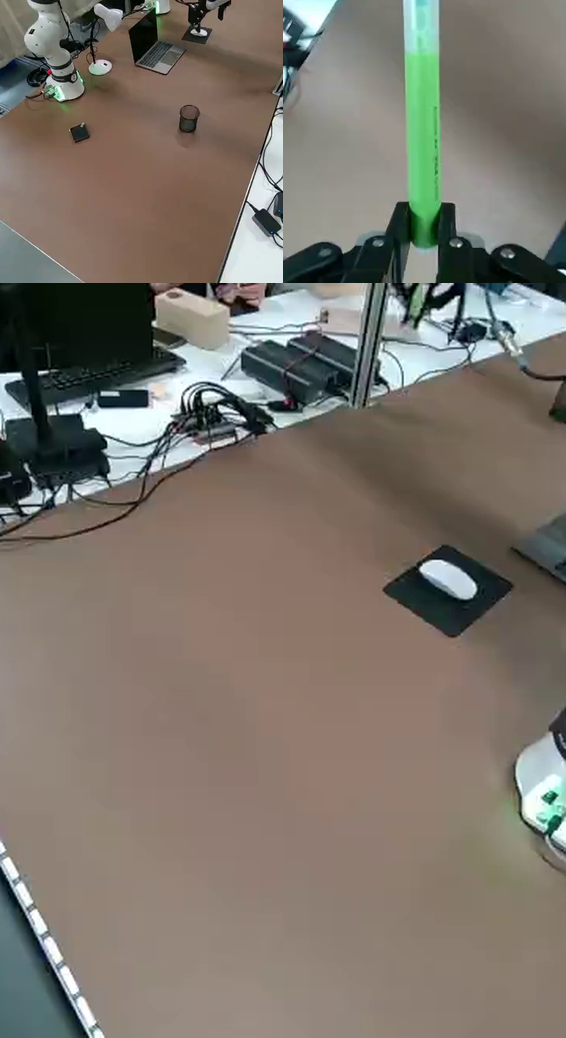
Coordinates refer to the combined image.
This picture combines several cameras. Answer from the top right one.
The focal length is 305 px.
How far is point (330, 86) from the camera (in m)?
0.543
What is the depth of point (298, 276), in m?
0.091
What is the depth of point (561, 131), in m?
0.484
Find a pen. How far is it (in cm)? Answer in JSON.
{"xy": [422, 92], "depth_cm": 13.3}
